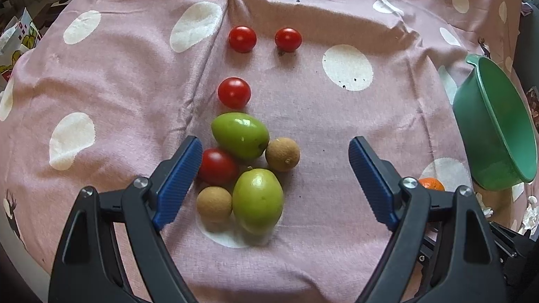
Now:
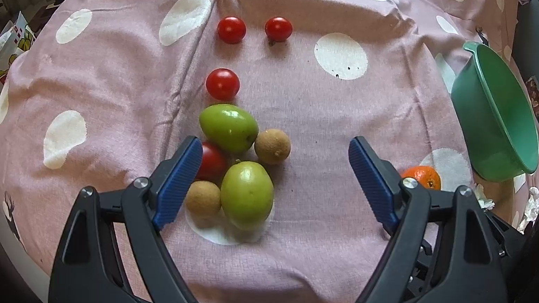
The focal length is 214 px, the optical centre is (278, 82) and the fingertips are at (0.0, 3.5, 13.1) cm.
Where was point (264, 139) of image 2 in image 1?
[276, 147]
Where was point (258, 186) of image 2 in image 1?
[270, 192]
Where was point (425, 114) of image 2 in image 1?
[427, 124]
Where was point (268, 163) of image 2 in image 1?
[278, 170]
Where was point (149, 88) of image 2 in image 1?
[161, 94]
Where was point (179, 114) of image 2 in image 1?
[192, 121]
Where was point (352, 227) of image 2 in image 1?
[357, 232]
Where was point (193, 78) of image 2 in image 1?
[205, 85]
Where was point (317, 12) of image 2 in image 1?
[326, 23]
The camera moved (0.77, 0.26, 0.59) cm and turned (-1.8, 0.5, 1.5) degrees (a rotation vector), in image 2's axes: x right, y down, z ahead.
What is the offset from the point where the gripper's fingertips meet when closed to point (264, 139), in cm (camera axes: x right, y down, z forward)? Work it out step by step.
Match in image 1: (276, 147)
Lens distortion: small
Without the rotation = (276, 147) rotated by (1.8, -0.5, -1.5) degrees = (276, 140)
Shift in x = 276 - 264 = 12 px
Pixels from centre = 276 - 278 = -2 px
Depth = (focal length * move right - pixels from centre * move ahead) / shift = (214 * 0.77 - (-2) * 0.59) / 12 = (164.78 - (-1.18)) / 12 = 165.96 / 12 = 13.8 cm
Right of the camera = (x - centre x) * depth / focal length = (264 - 278) * 13.8 / 214 = -0.9 cm
Down from the camera = (y - centre y) * depth / focal length = (139 - 82) * 13.8 / 214 = 3.7 cm
From the fingertips = (right, down, depth) - fingertips = (-0.9, 3.7, 13.8) - (0.0, 3.5, 13.1) = (-0.9, 0.2, 0.7) cm
Would the fingertips close on that exact spot? maybe
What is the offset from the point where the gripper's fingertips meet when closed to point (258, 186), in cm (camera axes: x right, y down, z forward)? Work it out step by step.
Match in image 1: (270, 192)
Lens distortion: too large to triangulate
Depth ≈ 11.7 cm
Right of the camera ≈ -1.2 cm
Down from the camera ≈ 6.2 cm
From the fingertips = (right, down, depth) - fingertips = (-1.2, 6.2, 11.7) - (0.0, 3.5, 13.1) = (-1.2, 2.7, -1.4) cm
Would the fingertips close on that exact spot? no
